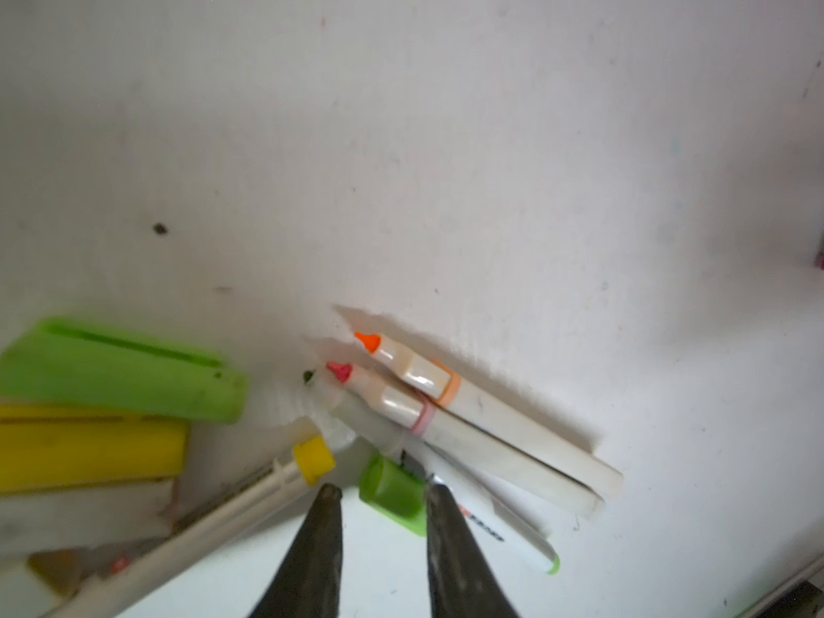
### The long green cap seen at x=117, y=368 — how wide is it in reality in centimeters?
~1.5 cm

### Which is nearer to us in this shot, the short green cap seen at x=393, y=497 or the long green cap seen at x=117, y=368?
The long green cap

